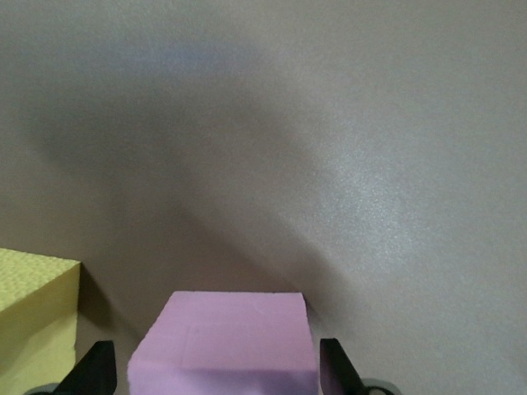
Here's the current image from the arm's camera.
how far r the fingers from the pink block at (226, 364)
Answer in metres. 0.057
